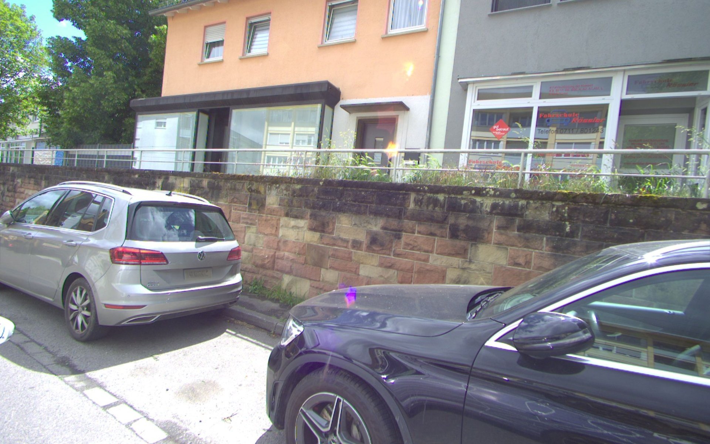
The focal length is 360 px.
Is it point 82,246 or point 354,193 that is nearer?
point 82,246

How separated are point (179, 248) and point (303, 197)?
205 cm

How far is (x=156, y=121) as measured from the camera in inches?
517

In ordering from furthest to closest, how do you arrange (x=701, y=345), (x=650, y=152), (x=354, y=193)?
(x=354, y=193) → (x=650, y=152) → (x=701, y=345)

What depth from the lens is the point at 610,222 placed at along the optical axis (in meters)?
3.54

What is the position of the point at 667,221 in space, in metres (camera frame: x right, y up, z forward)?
(2.82, 0.09, 3.31)

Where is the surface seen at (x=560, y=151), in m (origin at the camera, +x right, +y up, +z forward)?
(2.18, 0.83, 3.91)

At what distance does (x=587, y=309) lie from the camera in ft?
8.75

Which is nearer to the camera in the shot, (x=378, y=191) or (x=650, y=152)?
(x=650, y=152)

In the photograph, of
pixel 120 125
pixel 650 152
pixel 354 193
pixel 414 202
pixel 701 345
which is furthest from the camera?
pixel 120 125

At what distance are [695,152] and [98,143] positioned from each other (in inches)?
743

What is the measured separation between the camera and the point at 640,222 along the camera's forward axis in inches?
134

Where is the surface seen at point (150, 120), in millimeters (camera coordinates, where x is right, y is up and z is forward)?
(-7399, 3864, 13096)

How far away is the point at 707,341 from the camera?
238cm

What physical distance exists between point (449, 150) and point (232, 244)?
2.92 meters

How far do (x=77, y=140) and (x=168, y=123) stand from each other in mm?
5276

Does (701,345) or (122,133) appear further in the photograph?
(122,133)

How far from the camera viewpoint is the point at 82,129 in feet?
47.4

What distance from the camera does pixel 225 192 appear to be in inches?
251

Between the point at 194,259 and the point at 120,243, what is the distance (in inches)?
27.7

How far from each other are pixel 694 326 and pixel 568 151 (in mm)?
2008

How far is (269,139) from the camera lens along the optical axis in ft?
35.6

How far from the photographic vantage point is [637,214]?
3428 millimetres
